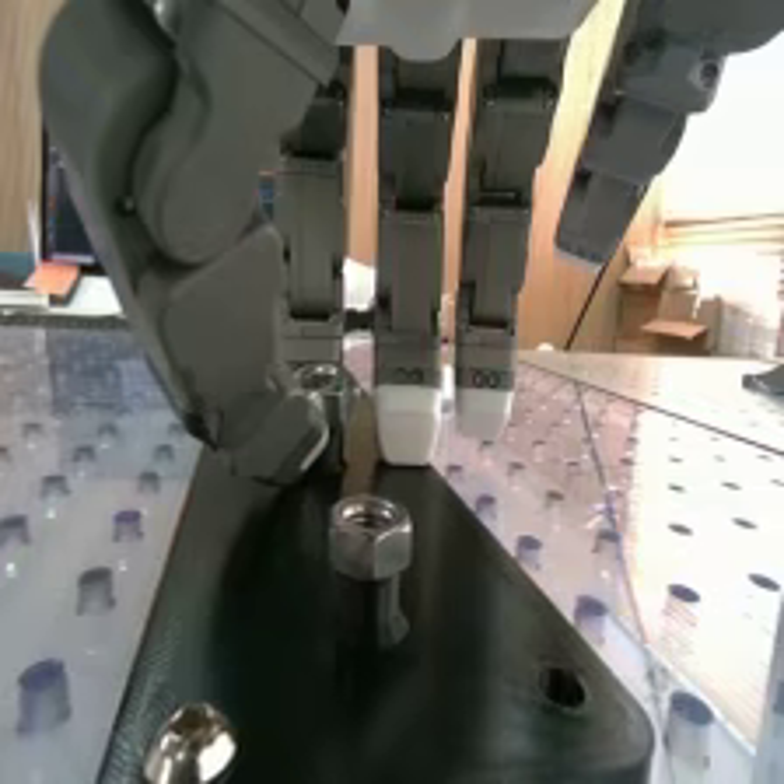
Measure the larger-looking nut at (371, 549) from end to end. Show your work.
Real size ≈ 1.2 cm
Opposite edges: (371, 498), (371, 579)
Size in the image = 579 − 498 = 81 px
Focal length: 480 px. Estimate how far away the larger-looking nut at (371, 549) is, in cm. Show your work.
Depth = focal length × real size ÷ size in the image = 480 × 1.2 ÷ 81 = 7.1 cm
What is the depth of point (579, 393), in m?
0.323
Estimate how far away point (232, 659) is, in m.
0.069
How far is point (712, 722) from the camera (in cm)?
7.6
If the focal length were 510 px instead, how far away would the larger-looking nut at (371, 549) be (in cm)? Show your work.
Depth = focal length × real size ÷ size in the image = 510 × 1.2 ÷ 81 = 7.6 cm
